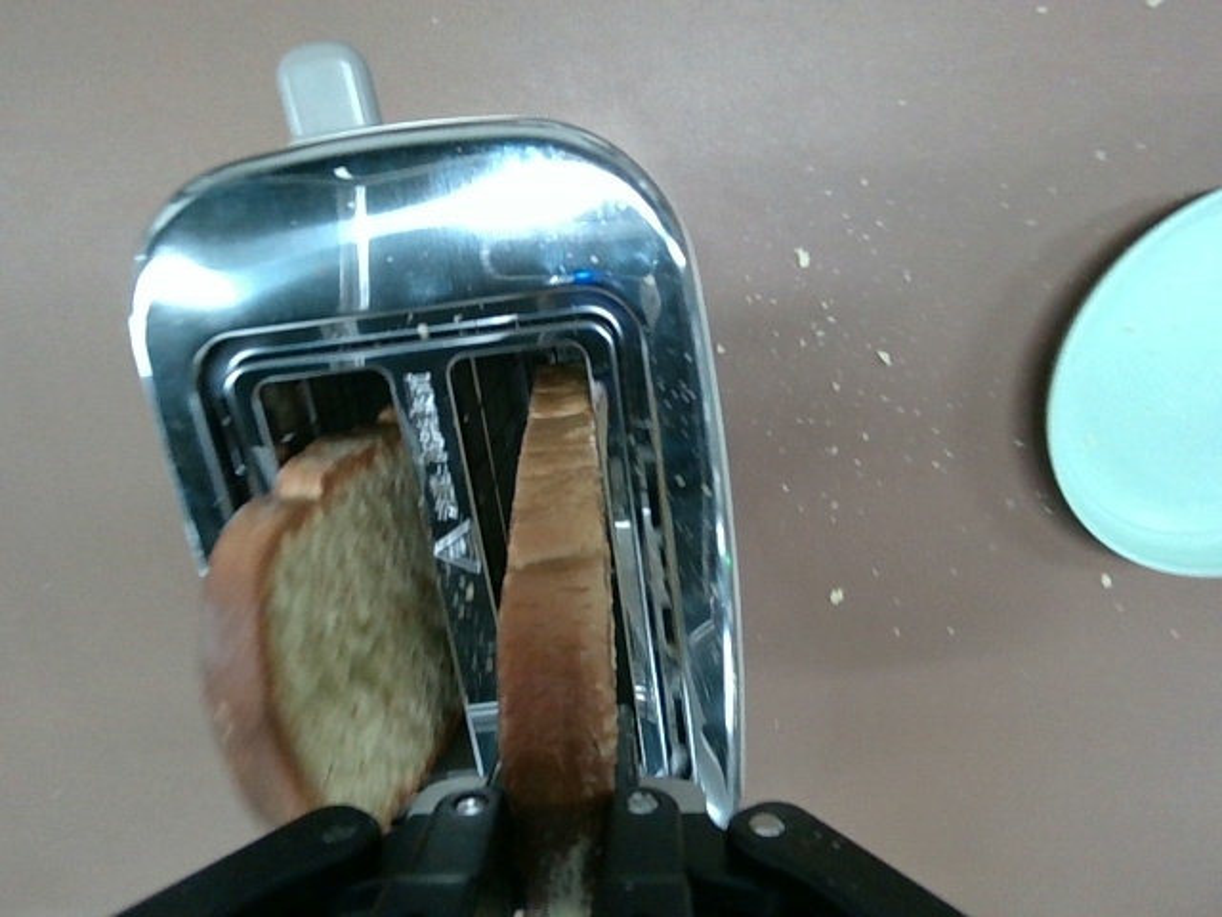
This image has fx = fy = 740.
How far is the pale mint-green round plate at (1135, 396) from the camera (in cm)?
38.3
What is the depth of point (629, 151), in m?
0.342
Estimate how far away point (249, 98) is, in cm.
33.4
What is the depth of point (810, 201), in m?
0.349
